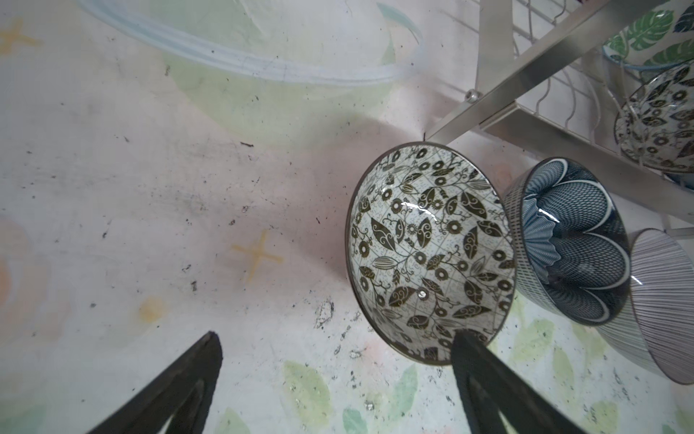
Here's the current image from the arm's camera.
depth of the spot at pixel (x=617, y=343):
21.6 centimetres
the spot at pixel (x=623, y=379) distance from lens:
24.7 centimetres
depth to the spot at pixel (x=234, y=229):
16.1 centimetres
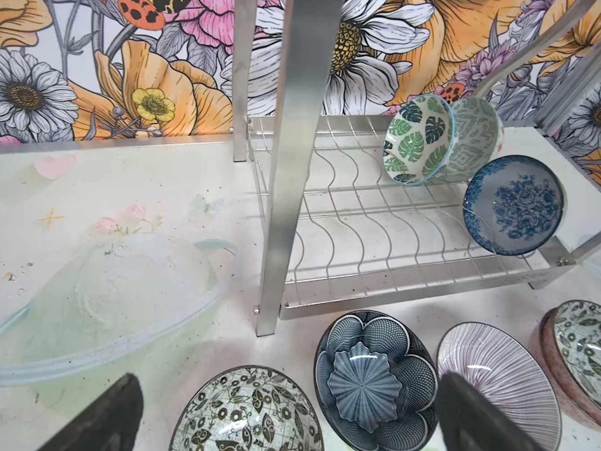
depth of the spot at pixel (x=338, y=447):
29.6 centimetres
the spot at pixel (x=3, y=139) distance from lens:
45.8 centimetres
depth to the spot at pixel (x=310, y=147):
15.6 centimetres
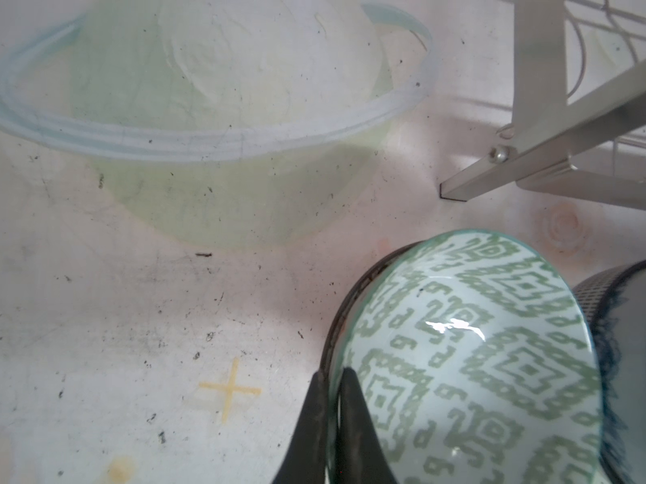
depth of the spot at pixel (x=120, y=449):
15.0 centimetres
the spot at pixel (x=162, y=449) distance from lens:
15.2 centimetres
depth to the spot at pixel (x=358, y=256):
17.2 centimetres
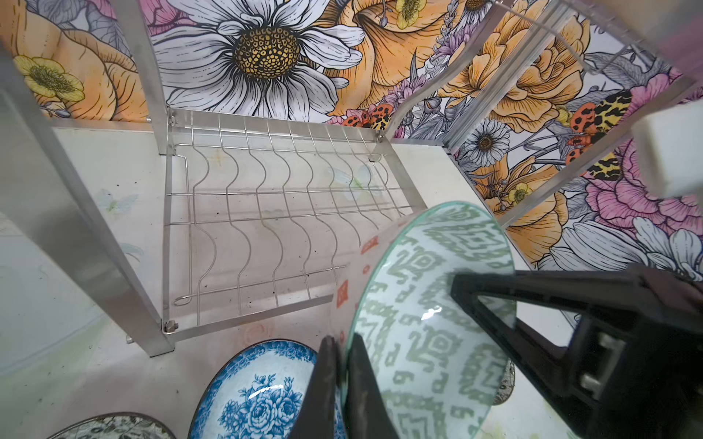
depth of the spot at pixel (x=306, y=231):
38.4 centimetres
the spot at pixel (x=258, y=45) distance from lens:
38.7 centimetres
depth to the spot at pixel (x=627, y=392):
9.7 centimetres
